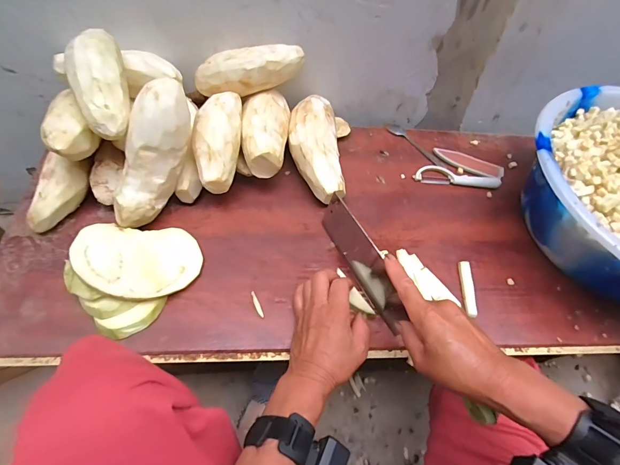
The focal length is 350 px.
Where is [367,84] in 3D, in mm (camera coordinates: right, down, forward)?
(98, -252, 598)

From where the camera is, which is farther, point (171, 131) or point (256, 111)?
point (256, 111)

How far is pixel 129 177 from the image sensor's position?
1.418 ft

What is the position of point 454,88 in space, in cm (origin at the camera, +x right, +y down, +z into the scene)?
(25.8, -25.7, 62.6)

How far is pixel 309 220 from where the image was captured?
51.2 centimetres

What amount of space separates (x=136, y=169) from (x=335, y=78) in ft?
1.128

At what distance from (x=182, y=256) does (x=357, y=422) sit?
438mm

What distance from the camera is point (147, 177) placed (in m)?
0.433

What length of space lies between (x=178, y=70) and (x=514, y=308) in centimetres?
58.5

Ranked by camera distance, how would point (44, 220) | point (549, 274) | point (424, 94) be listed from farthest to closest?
point (424, 94), point (549, 274), point (44, 220)

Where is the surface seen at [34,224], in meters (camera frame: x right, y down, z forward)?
(-0.346, -0.010, 0.439)

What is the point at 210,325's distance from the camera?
1.371 ft

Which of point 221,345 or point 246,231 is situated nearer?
point 221,345

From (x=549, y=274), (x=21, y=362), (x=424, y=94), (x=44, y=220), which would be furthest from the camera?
(x=424, y=94)

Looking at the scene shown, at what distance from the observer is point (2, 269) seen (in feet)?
1.402

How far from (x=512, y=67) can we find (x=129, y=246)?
0.662 m

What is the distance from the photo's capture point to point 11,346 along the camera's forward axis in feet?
1.259

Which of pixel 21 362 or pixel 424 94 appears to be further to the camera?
pixel 424 94

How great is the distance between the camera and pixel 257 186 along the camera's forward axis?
532 mm

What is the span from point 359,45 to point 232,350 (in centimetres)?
47.9

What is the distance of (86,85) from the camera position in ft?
1.295

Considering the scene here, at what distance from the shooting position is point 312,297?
404mm

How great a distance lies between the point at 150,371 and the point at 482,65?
2.150 feet
